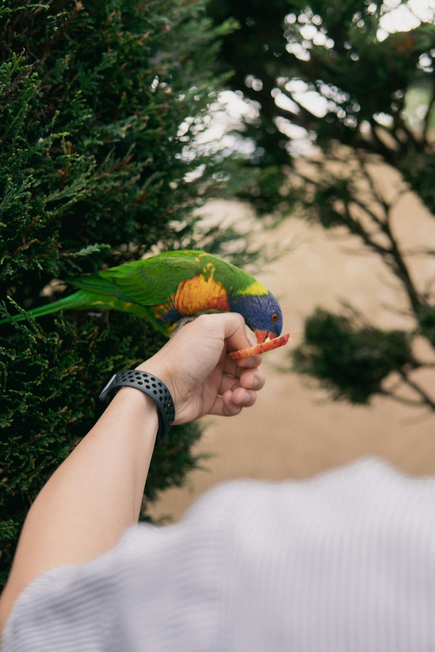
please estimate depth for the black smartwatch @ (x=145, y=387)
[1] 544 millimeters [2] 950 millimeters
1
please estimate depth for the apple slice @ (x=260, y=347)
[1] 225 millimeters [2] 385 millimeters [3] 658 millimeters
3
please estimate depth for the point at (x=10, y=177)
[1] 636 millimeters [2] 1305 millimeters
1
please estimate depth for the point at (x=215, y=184)
[1] 1347 millimeters [2] 934 millimeters
2
please estimate depth for the point at (x=331, y=507)
[1] 337 millimeters [2] 611 millimeters
1
please estimate depth for the point at (x=238, y=381)
[1] 500 millimeters [2] 726 millimeters
2
